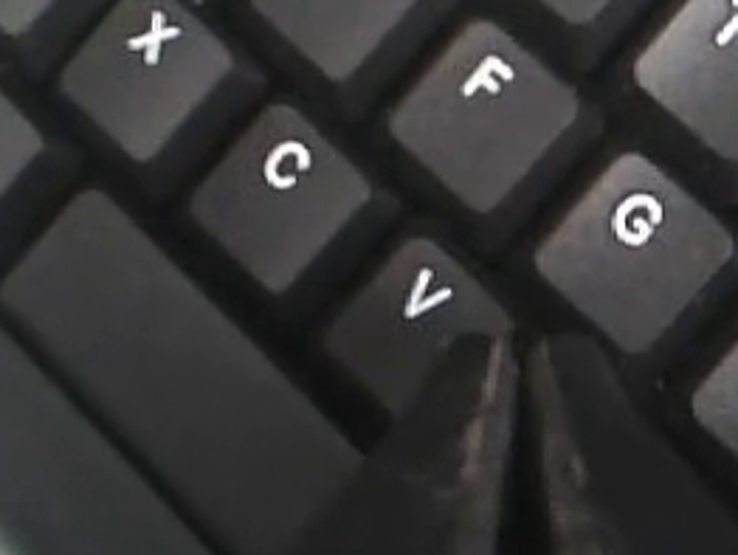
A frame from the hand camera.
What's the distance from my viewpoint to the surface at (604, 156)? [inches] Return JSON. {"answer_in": 5.0}
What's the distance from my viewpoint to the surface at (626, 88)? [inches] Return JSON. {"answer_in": 4.9}
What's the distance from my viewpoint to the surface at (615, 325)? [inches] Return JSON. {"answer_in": 4.9}
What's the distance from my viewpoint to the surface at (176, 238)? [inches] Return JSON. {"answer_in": 5.6}
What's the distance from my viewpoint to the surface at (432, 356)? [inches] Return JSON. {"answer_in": 5.2}
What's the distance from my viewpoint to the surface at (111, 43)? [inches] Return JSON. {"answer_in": 5.6}
